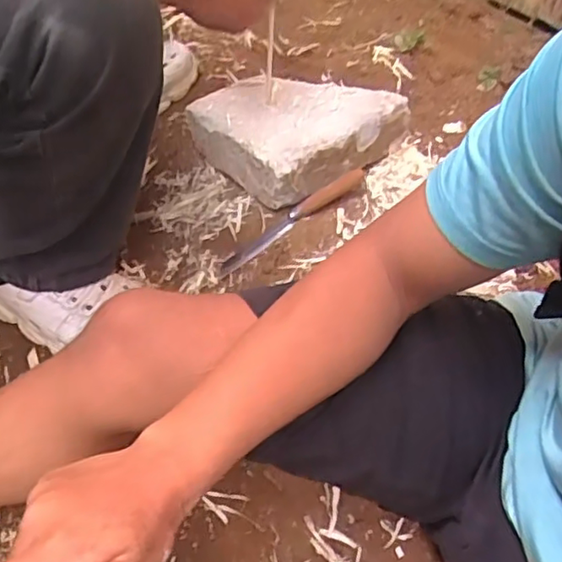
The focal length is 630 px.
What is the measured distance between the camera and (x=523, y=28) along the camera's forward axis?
4.898 feet

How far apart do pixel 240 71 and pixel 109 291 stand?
1.714ft

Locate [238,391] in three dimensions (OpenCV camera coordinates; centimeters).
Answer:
(-2.7, 7.1, 40.4)

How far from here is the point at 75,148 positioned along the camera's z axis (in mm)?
506

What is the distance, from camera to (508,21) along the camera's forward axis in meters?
1.50

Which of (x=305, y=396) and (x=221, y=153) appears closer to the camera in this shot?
(x=305, y=396)

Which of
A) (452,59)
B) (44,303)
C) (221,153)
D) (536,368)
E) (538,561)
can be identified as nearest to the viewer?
(538,561)

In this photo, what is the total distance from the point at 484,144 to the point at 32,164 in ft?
1.13

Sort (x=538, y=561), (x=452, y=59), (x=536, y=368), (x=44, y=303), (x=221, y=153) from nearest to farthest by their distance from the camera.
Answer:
(x=538, y=561), (x=536, y=368), (x=44, y=303), (x=221, y=153), (x=452, y=59)

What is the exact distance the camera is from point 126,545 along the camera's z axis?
0.33 m

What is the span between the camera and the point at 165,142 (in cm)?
96.2

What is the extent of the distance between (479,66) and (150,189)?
0.82 m

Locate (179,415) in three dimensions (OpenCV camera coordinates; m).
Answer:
(-0.065, 0.086, 0.402)

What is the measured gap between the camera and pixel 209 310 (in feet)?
1.61

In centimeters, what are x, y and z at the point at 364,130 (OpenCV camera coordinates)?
(10.5, -19.1, 80.9)

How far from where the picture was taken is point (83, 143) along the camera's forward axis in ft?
1.66

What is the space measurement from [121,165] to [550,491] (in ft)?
1.44

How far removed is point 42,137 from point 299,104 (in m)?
0.43

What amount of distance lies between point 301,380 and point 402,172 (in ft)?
1.57

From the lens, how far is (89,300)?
2.382ft

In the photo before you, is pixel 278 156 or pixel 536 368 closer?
pixel 536 368

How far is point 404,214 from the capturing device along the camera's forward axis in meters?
0.45

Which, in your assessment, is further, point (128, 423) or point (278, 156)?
point (278, 156)
